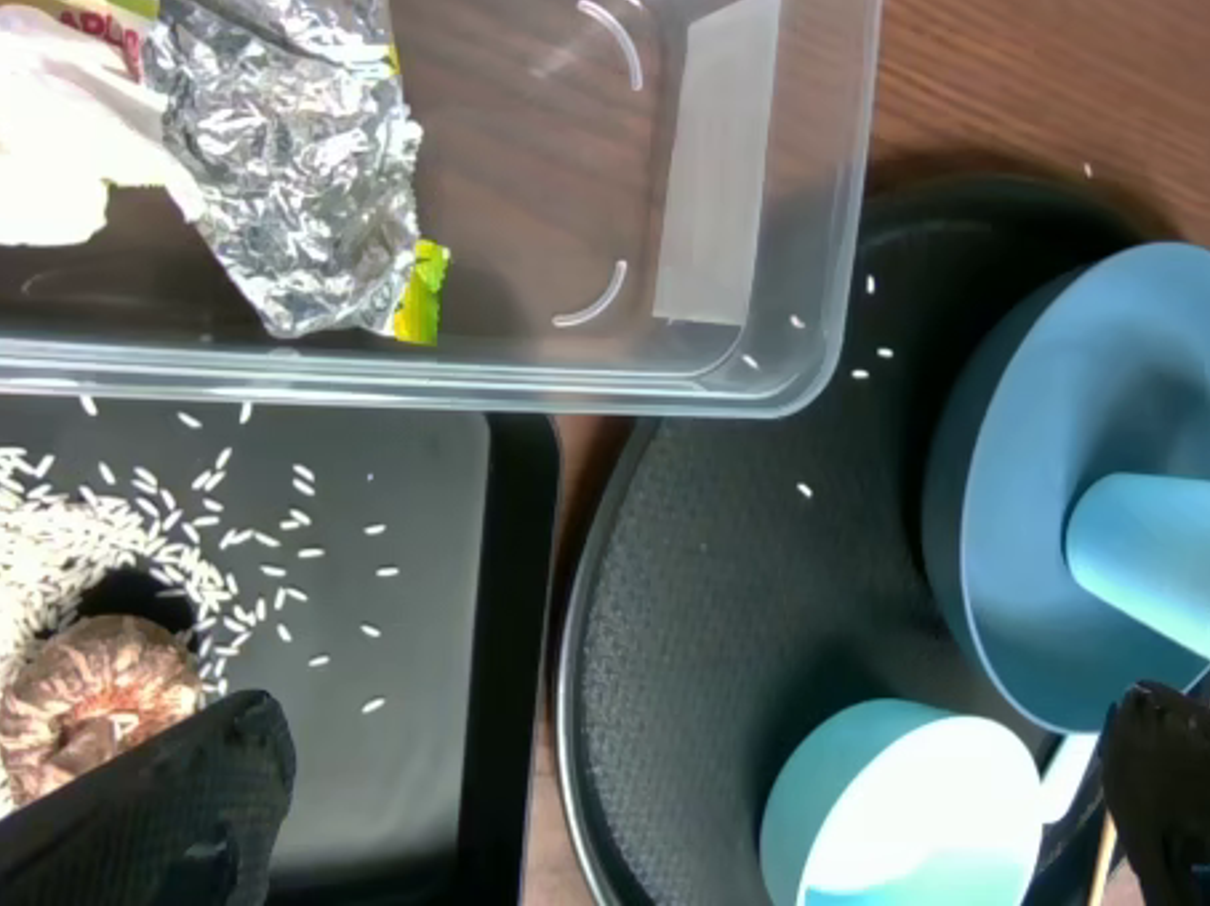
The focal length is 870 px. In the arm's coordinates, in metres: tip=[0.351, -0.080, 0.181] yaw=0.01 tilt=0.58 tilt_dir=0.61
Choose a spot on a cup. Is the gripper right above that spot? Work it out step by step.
Cup: pixel (1206, 555)
Spot straight below the gripper: (397, 462)
Offset right in the image ≈ 0.278 m
Offset up in the image ≈ -0.045 m
Image right, in the arm's axes = (cos(yaw), sin(yaw)) = (cos(0.01), sin(0.01)) = (1.000, 0.010)
Image up, in the arm's axes = (-sin(yaw), cos(yaw)) = (-0.010, 1.000)
Move = offset right × image right + offset up × image up = 0.278 × (1.000, 0.010) + (-0.045) × (-0.010, 1.000) = (0.278, -0.042) m
Target = tip + move = (0.351, -0.080) + (0.278, -0.042) = (0.629, -0.122) m
Length of the move = √(0.278² + (-0.042)²) = 0.281 m
Lined up (within 0.02 m)? 0.281 ≥ 0.02, so no
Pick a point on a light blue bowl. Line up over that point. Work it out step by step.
Light blue bowl: pixel (1128, 374)
Spot straight below the gripper: (397, 462)
Offset right in the image ≈ 0.319 m
Offset up in the image ≈ 0.018 m
Image right, in the arm's axes = (cos(yaw), sin(yaw)) = (cos(0.01), sin(0.01)) = (1.000, 0.010)
Image up, in the arm's axes = (-sin(yaw), cos(yaw)) = (-0.010, 1.000)
Move = offset right × image right + offset up × image up = 0.319 × (1.000, 0.010) + 0.018 × (-0.010, 1.000) = (0.319, 0.021) m
Target = tip + move = (0.351, -0.080) + (0.319, 0.021) = (0.670, -0.059) m
Length of the move = √(0.319² + 0.021²) = 0.320 m
Lined up already (within 0.02 m)? 0.320 ≥ 0.02, so no
